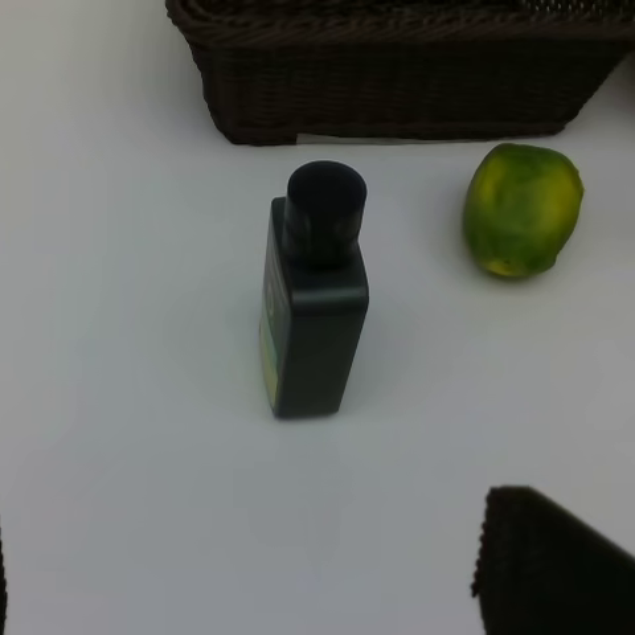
Input: What lateral and vertical jog brings the TCP onto the line toward the dark brown basket at pixel x=392, y=69? No need to be exact.
Output: Right: 0.10 metres, up: 0.03 metres.
Input: What's the along-axis gap between the gripper tips and the green fruit at pixel x=524, y=192? No need to be exact.
Output: 0.32 metres.
Input: What's the spacing between the jaw tips and the dark green pump bottle at pixel x=315, y=281? No need to be exact.
Output: 0.22 metres.
Input: Teleop check — nudging the hand 0.61 metres forward, would it still be short of the dark brown basket at pixel x=392, y=69? Yes or no?
Output: No.
Input: How far must I translate sideways so my jaws align with the green fruit at pixel x=524, y=192? No need to be exact.
Output: Right: 0.16 metres.
